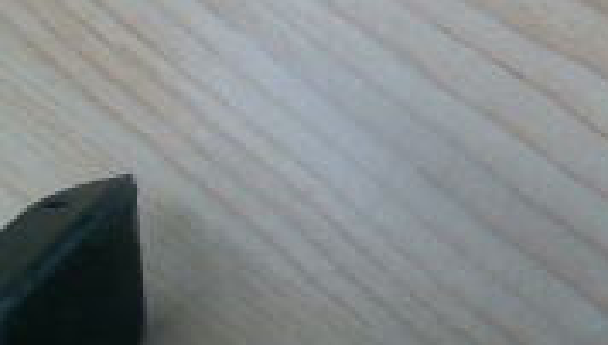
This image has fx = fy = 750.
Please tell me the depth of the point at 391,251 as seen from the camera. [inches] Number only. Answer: 4
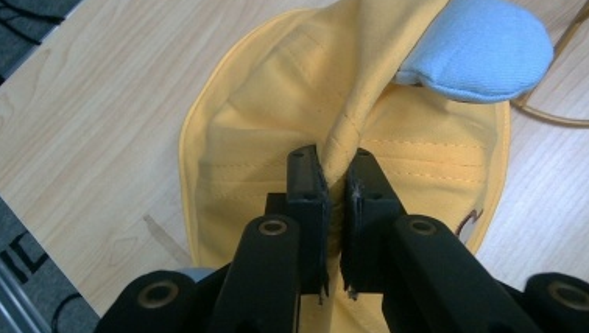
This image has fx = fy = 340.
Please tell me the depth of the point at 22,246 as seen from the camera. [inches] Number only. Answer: 38
